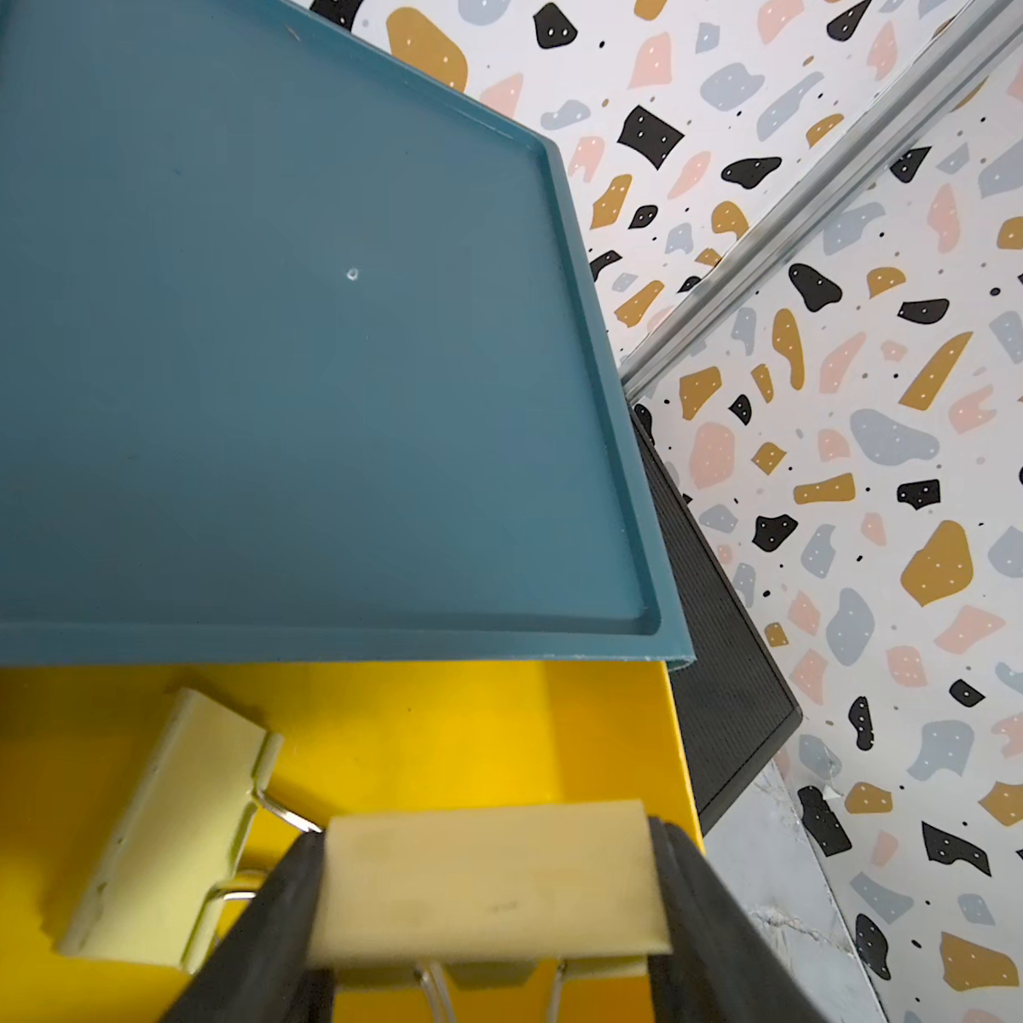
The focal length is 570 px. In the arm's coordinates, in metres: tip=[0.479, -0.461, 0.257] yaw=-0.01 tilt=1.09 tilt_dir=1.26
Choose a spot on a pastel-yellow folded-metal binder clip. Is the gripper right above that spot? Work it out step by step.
Pastel-yellow folded-metal binder clip: at (476, 867)
Spot straight below the gripper: (490, 857)
Error right in the picture: about -0.010 m
Error up in the picture: about -0.002 m
Picture right, in the arm's axes = (cos(yaw), sin(yaw)) = (cos(-0.01), sin(-0.01)) = (1.000, -0.010)
Picture up, in the arm's axes = (-sin(yaw), cos(yaw)) = (0.010, 1.000)
Move = error right * picture right + error up * picture up = -0.010 * (1.000, -0.010) + (-0.002) * (0.010, 1.000) = (-0.010, -0.002) m
Target = tip + move = (0.479, -0.461) + (-0.010, -0.002) = (0.469, -0.463) m
Length of the move = sqrt((-0.010)^2 + (-0.002)^2) = 0.010 m
Lined up (within 0.02 m)? 0.010 < 0.02, so yes
